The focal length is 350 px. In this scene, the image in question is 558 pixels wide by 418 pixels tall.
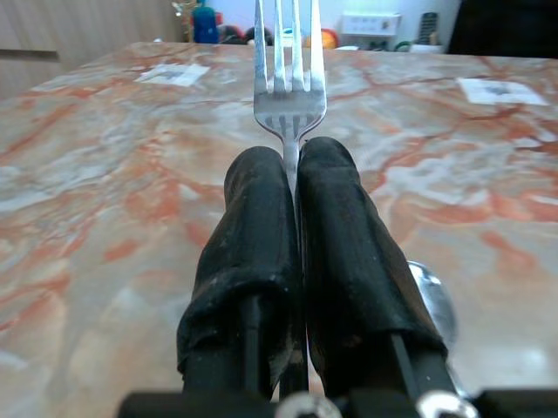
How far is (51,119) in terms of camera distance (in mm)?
491

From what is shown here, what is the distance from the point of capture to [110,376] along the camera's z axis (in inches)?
7.73

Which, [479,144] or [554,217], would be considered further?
[479,144]

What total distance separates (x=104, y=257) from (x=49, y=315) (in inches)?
2.12

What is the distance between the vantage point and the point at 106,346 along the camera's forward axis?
21.1 centimetres

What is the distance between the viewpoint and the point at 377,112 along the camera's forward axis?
1.564 feet

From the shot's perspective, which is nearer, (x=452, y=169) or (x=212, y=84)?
(x=452, y=169)

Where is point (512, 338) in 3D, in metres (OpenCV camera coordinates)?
(0.134, 0.076, 0.203)

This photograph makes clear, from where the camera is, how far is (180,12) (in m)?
1.19

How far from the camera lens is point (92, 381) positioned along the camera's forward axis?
0.638 feet

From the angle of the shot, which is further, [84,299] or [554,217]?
[554,217]

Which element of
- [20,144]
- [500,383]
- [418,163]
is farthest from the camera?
[20,144]

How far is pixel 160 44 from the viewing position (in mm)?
812

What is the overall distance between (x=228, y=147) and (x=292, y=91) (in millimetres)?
292

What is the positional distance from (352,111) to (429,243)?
0.27 metres

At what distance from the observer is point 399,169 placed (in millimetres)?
356

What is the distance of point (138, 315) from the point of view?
22.8cm

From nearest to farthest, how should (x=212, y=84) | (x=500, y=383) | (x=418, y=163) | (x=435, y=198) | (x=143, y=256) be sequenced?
(x=500, y=383) < (x=143, y=256) < (x=435, y=198) < (x=418, y=163) < (x=212, y=84)

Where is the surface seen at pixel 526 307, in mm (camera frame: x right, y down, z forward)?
(154, 63, 220)

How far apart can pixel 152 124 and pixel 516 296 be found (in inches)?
16.94

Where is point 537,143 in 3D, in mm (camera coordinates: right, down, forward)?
(294, -73, 400)

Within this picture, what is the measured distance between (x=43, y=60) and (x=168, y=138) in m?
0.68

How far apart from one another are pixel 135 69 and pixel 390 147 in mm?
521
